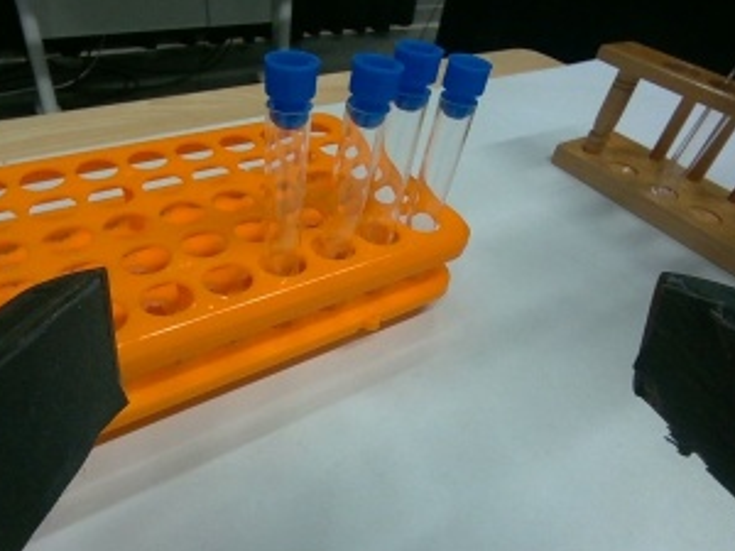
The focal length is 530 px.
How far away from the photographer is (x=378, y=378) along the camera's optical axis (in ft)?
0.745

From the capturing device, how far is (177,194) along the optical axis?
222mm

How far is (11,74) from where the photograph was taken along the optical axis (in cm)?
170.9

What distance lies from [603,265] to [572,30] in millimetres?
1054

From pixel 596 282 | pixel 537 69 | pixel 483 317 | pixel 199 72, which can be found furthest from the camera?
pixel 199 72

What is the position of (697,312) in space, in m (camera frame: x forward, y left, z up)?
(0.076, -0.045, -0.005)

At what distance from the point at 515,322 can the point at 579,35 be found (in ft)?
3.647

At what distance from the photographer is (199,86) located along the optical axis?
1821mm

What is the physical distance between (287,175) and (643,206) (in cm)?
27.5

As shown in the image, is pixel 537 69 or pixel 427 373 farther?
pixel 537 69

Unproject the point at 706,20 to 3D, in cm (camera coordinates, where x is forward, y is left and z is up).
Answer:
(95.0, -57.9, 43.7)

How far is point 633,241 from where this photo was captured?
0.339 m

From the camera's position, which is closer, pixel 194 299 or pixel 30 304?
pixel 30 304

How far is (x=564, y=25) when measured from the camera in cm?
118.9

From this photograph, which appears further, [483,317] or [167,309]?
[483,317]

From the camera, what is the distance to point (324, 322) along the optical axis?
214 millimetres

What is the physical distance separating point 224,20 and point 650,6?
1215mm

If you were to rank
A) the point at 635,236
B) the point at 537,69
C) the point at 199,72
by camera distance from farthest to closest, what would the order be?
1. the point at 199,72
2. the point at 537,69
3. the point at 635,236

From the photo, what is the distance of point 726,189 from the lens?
37.6cm

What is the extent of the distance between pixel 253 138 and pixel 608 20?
1088 mm

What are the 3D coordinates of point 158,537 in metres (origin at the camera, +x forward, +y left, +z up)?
(0.164, 0.067, -0.083)

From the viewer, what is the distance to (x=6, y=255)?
0.598 feet

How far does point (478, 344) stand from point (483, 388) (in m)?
0.025
